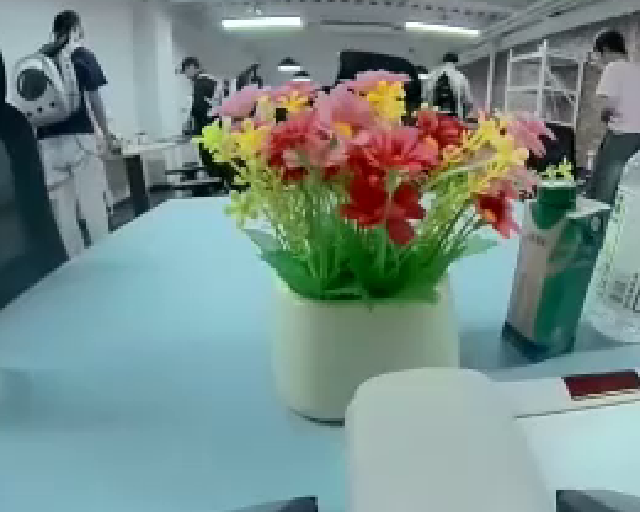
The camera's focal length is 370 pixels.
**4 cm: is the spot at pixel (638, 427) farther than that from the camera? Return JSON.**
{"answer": true}

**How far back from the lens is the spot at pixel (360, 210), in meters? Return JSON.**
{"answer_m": 0.149}

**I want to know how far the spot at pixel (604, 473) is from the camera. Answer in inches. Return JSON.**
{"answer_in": 3.3}

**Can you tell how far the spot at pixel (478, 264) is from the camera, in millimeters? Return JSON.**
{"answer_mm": 407}

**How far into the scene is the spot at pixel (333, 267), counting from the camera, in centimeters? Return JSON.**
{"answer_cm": 18.2}

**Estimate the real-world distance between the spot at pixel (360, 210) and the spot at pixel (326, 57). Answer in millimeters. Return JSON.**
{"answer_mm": 5895}

